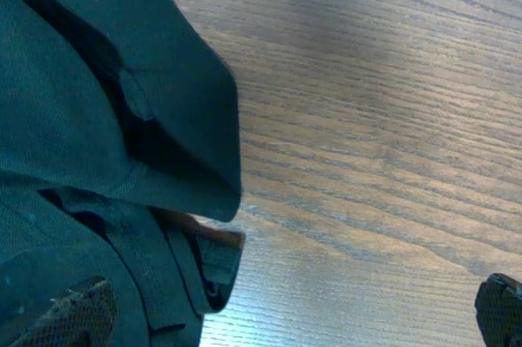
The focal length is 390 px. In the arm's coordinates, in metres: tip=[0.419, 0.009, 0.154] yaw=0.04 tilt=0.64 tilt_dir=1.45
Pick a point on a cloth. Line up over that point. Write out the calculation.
Cloth: pixel (76, 124)
Going straight down, the gripper lands at: (265, 254)
Gap right in the image ≈ -0.103 m
Gap up in the image ≈ 0.069 m
Image right, in the arm's axes = (cos(yaw), sin(yaw)) = (cos(0.04), sin(0.04)) = (0.999, 0.040)
Image up, in the arm's axes = (-sin(yaw), cos(yaw)) = (-0.040, 0.999)
Move = gap right · image right + gap up · image up = -0.103 · (0.999, 0.040) + 0.069 · (-0.040, 0.999) = (-0.106, 0.065) m
New position = tip + move = (0.419, 0.009) + (-0.106, 0.065) = (0.313, 0.074) m
Distance to move = √((-0.106)² + 0.065²) = 0.124 m
Lined up already (within 0.02 m)? 0.124 ≥ 0.02, so no
